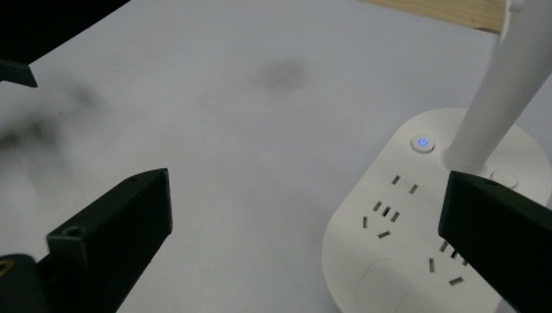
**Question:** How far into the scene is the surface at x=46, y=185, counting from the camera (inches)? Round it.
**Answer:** The surface at x=46, y=185 sits about 13 in away.

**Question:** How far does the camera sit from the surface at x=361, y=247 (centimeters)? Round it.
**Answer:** It's 18 cm away.

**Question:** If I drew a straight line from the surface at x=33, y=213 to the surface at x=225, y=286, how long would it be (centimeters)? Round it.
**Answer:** ~24 cm

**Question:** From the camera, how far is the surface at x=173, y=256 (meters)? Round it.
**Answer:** The depth is 0.24 m.

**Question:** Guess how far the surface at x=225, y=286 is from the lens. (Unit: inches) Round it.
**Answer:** I'd say 8 in.

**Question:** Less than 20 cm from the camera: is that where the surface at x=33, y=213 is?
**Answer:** No.

